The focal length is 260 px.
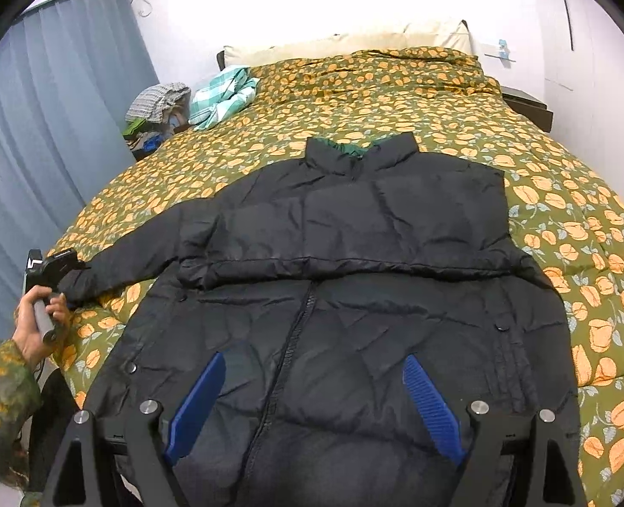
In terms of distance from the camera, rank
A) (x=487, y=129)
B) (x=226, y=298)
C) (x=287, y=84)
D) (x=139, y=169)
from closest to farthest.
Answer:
(x=226, y=298)
(x=487, y=129)
(x=139, y=169)
(x=287, y=84)

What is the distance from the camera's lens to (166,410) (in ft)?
0.20

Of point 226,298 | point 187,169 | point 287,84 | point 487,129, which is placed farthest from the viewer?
point 287,84

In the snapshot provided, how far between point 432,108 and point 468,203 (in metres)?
0.68

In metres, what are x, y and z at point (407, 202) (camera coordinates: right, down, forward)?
(0.118, -0.065, 0.306)

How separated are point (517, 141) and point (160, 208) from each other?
956 millimetres

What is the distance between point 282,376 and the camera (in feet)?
0.65

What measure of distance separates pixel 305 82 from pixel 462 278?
4.538ft

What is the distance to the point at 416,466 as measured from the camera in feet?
0.39

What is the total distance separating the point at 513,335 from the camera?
0.17m

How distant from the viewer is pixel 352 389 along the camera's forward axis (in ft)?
0.58

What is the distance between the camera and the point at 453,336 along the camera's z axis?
0.630 ft

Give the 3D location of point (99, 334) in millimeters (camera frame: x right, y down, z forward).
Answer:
(-332, 116, 293)

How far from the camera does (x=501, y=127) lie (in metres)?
0.57

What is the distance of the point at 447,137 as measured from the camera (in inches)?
22.01

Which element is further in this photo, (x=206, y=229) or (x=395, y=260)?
(x=206, y=229)

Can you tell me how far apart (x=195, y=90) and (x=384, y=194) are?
242.2 cm

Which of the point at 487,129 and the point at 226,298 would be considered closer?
the point at 226,298

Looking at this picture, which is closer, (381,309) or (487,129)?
(381,309)

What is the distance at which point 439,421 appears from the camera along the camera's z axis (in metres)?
0.06

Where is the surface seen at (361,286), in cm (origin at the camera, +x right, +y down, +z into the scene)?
(5.0, 3.2, 25.7)

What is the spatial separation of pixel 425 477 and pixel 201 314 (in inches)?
10.92

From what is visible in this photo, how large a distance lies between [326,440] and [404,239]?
214mm
